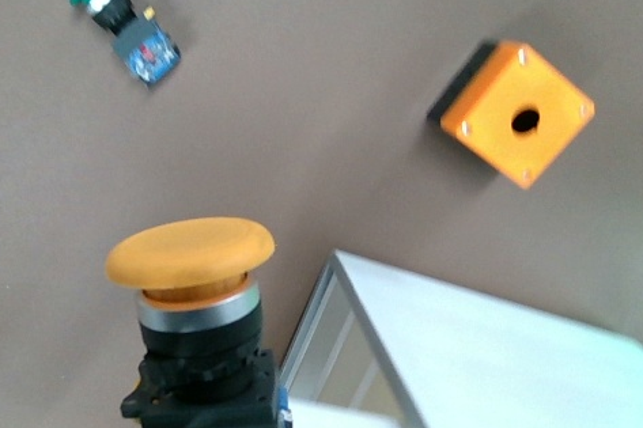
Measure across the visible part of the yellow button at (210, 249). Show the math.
Actual size: about 3.9 cm
Edge pixels: (107, 265), (272, 241)
Size in the image = sqrt((272 - 107)^2 + (265 - 241)^2) = 167 px
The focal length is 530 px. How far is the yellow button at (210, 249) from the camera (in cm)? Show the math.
Distance from the camera = focal length * actual size / size in the image = 530 * 3.9 / 167 = 12.4 cm
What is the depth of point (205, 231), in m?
0.133
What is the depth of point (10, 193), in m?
0.439
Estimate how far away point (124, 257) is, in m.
0.122
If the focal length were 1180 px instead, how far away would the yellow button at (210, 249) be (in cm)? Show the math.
Distance from the camera = focal length * actual size / size in the image = 1180 * 3.9 / 167 = 27.6 cm
